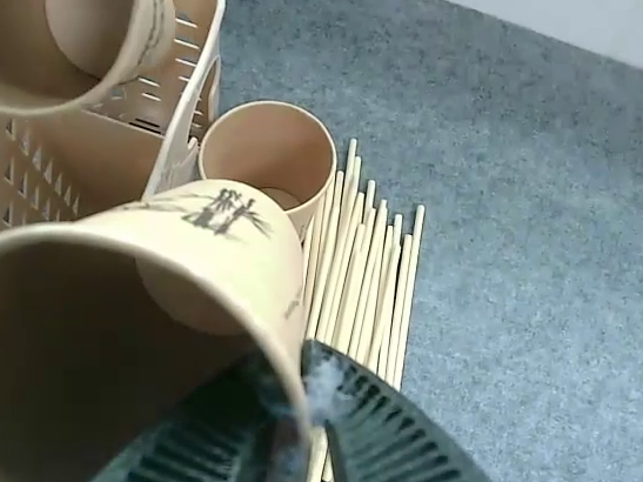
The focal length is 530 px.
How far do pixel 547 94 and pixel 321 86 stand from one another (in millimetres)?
197

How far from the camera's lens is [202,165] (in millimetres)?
292

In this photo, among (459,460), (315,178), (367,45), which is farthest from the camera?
(367,45)

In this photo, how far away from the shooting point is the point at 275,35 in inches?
16.98

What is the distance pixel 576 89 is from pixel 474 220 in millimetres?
169

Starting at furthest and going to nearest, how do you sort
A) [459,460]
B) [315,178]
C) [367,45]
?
[367,45], [315,178], [459,460]

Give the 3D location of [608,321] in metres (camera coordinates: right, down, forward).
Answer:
(0.215, 0.060, 0.390)

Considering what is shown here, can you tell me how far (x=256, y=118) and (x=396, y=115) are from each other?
0.158 meters

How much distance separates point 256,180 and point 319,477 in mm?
196

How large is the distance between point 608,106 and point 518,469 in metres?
0.318

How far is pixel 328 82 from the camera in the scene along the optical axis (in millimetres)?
424

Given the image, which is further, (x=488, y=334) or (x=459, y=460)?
(x=488, y=334)

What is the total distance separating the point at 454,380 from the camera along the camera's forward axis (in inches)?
14.09

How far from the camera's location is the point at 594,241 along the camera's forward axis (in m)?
0.413

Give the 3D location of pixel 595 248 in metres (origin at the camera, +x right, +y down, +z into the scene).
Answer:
(0.215, 0.006, 0.411)

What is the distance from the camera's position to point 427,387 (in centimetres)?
35.3

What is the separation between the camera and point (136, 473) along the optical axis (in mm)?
86

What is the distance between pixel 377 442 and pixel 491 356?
29.8cm

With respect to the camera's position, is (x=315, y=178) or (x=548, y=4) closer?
(x=315, y=178)

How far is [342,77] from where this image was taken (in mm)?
428

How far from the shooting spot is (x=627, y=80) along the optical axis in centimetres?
47.6

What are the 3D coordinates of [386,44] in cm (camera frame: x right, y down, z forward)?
(5.4, -16.4, 44.6)

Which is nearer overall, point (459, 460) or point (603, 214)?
point (459, 460)
